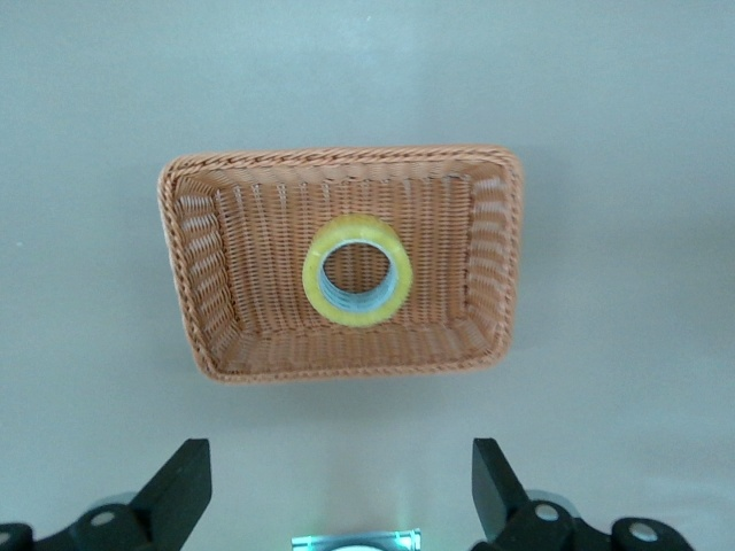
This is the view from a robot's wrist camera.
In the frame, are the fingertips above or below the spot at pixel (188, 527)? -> above
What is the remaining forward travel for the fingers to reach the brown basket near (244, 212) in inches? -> 12 in
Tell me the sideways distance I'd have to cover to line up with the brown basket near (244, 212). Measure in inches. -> 5 in to the left
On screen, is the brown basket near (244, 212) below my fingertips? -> no
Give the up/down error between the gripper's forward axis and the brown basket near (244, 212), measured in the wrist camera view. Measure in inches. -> 4 in up
